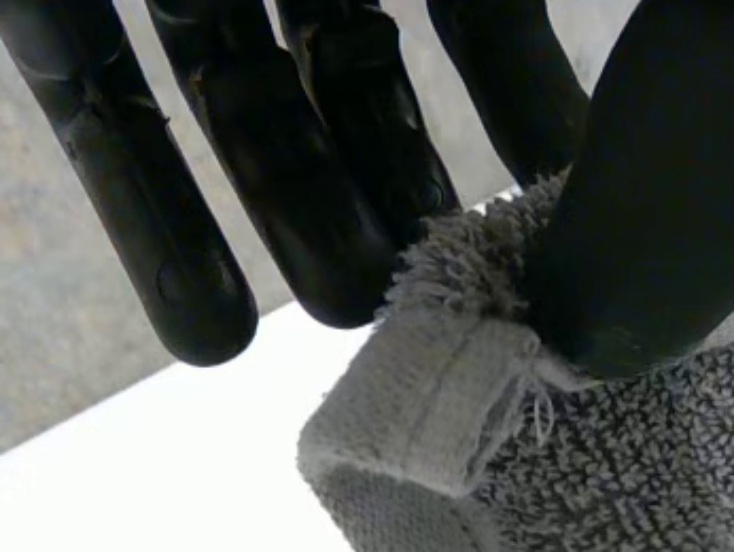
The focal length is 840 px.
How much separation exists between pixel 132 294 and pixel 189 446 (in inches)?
8.10

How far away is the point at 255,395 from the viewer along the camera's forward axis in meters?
0.57

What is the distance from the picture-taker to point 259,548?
1.303 ft

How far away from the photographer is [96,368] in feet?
2.31

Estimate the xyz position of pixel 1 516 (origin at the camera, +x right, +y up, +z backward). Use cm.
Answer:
(-24.0, -16.0, -56.0)

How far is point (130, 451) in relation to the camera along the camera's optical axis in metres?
0.57

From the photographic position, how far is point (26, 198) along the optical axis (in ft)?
2.19

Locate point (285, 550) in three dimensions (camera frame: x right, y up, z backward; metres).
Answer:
(-0.038, -0.129, -0.387)

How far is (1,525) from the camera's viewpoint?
1.800ft

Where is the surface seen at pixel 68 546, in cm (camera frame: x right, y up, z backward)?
(-16.9, -15.4, -47.9)

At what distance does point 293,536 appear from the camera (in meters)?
0.40

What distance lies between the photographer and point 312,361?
0.59m

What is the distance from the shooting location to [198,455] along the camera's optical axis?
52.3cm
